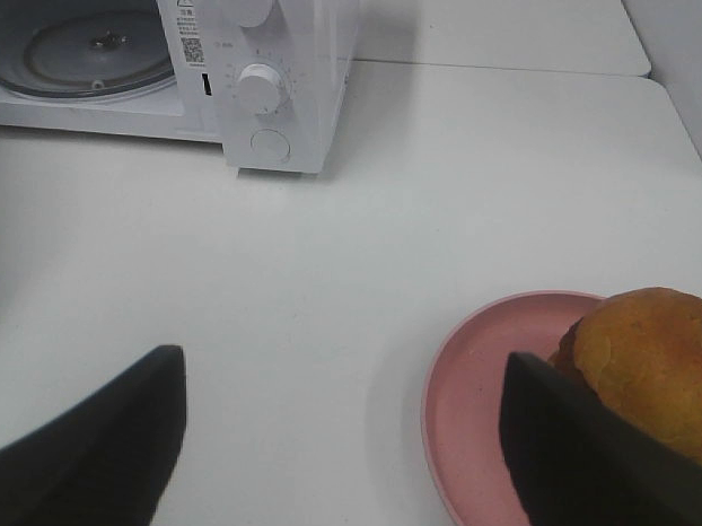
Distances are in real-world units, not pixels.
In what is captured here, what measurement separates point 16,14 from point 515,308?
617 millimetres

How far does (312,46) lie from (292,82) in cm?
3.6

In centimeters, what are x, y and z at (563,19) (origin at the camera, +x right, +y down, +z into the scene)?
(27.6, -31.5, 72.7)

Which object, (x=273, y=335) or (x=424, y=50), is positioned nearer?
(x=273, y=335)

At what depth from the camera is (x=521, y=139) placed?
1.857 feet

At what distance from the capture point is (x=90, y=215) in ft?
1.674

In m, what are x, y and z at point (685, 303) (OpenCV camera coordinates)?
(0.160, 0.019, 0.274)

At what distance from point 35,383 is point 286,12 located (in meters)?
0.320

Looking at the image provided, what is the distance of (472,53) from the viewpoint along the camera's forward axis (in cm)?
68.1

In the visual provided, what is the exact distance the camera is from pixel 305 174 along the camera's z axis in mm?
546

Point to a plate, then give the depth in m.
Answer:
[472, 421], 0.360 m

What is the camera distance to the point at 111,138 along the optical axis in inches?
22.95

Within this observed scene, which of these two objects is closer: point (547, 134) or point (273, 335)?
point (273, 335)

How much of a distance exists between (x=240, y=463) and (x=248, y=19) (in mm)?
303

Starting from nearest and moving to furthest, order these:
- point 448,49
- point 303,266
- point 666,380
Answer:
point 666,380 < point 303,266 < point 448,49

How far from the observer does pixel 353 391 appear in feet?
1.267

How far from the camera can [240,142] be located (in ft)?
1.663

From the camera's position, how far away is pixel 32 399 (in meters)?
0.394

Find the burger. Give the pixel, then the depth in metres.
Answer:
[649,368], 0.259 metres
